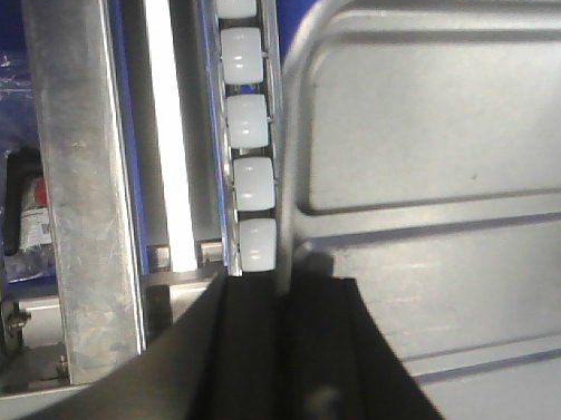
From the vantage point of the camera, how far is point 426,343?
0.166 metres

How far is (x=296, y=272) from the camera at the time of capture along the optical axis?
0.112m

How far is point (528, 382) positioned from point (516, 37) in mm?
105

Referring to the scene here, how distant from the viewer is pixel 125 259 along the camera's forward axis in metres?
0.269

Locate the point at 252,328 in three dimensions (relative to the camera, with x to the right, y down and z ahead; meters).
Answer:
(-0.005, 0.020, 0.094)

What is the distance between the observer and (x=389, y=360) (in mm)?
87

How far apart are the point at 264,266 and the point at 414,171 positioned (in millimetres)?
148

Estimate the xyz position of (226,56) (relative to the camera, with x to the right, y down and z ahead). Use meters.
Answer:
(-0.030, -0.086, 0.305)

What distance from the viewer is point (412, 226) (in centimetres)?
16.0

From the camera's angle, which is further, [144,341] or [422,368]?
[144,341]

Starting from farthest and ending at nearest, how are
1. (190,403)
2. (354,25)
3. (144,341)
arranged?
(144,341) > (354,25) > (190,403)

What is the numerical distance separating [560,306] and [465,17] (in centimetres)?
9.5

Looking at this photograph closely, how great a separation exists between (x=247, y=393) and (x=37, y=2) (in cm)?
26.2

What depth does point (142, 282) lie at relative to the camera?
0.927 feet

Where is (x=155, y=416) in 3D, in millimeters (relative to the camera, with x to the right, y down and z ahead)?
(-15, 24, 65)

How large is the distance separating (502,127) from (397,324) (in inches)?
2.58

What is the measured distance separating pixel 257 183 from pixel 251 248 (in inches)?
1.48

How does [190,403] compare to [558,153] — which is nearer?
[190,403]

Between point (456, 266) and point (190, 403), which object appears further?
point (456, 266)

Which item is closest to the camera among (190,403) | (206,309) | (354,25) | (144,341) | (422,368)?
(190,403)

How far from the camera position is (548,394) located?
178 mm

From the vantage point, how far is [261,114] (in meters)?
0.306

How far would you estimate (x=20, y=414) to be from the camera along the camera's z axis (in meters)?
0.267
